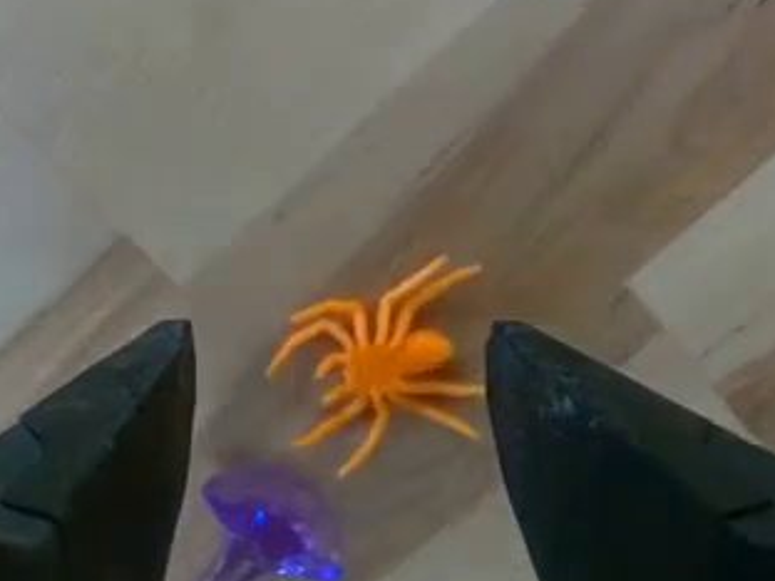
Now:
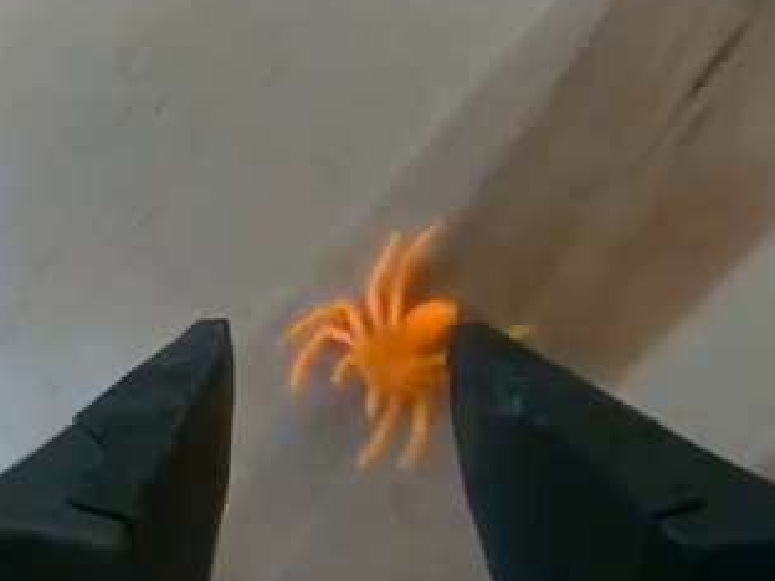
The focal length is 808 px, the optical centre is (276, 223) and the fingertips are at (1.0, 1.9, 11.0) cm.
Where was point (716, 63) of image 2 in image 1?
out of view
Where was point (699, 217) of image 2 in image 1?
[764, 83]
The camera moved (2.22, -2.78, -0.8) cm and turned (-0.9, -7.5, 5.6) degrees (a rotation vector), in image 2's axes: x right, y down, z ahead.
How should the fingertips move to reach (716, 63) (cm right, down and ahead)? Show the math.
Same point in image 1: out of view, so can't triangulate
Estimated depth ≈ 10.4 cm
Right of the camera = (x - centre x) * depth / focal length = (716 - 276) * 10.4 / 808 = 5.7 cm
Down from the camera = (y - centre y) * depth / focal length = (63 - 223) * 10.4 / 808 = -2.1 cm
Offset = (right, down, depth) - fingertips = (5.7, -2.1, 10.4) - (1.0, 1.9, 11.0) = (4.7, -4.0, -0.6) cm
Is that point where the fingertips would close? no
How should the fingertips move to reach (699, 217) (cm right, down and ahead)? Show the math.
Same point in image 1: (764, 83)
Lens distortion: small
With the camera's turn undone = (764, 83) rotated by (0.9, 7.5, -5.6) degrees = (905, -1)
Disparity in y = -1 - 217 = -218 px
Pixels from centre = -1 - 223 = -224 px
Depth = (focal length * move down - pixels from centre * move ahead) / disparity = (808 * (-2.78) - (-224) * (-0.8)) / (-218) = (-2246.24 - 179.2) / (-218) = -2425.44 / (-218) = 11.1 cm
Right of the camera = (x - centre x) * depth / focal length = (699 - 276) * 11.1 / 808 = 5.8 cm
Down from the camera = (y - centre y) * depth / focal length = (217 - 223) * 11.1 / 808 = -0.1 cm
Offset = (right, down, depth) - fingertips = (5.8, -0.1, 11.1) - (1.0, 1.9, 11.0) = (4.8, -2.0, 0.1) cm
Is that point where the fingertips would close? maybe
